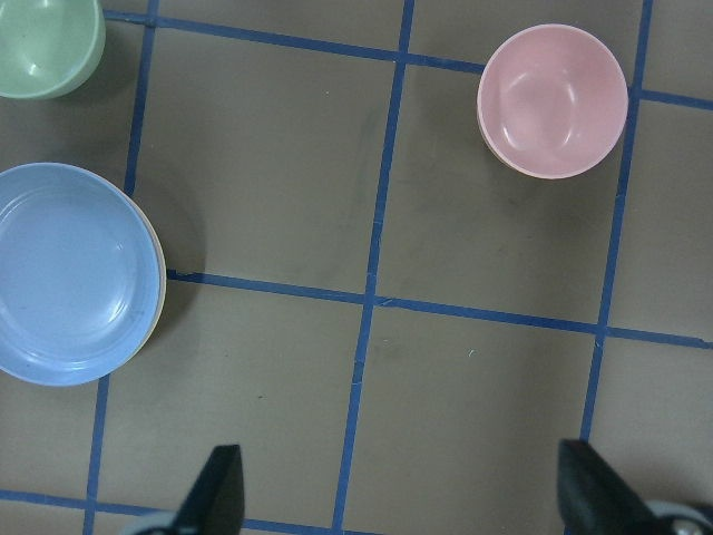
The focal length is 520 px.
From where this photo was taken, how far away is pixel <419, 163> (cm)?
~51.0 cm
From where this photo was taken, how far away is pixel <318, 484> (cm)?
~51.9 cm
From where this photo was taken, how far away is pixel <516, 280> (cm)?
~51.8 cm
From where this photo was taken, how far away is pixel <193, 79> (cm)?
~49.8 cm
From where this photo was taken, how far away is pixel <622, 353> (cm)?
~52.6 cm
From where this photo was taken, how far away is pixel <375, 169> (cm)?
~50.8 cm
